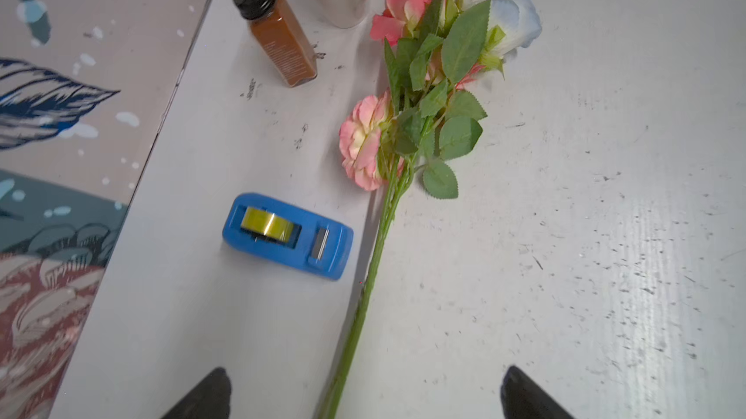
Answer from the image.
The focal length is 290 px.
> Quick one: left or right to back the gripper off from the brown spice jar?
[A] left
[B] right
[B]
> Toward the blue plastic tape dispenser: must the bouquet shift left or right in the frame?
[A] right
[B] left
[B]
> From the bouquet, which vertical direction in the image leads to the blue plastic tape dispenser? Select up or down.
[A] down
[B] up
[A]
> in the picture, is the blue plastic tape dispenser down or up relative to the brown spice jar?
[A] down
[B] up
[A]
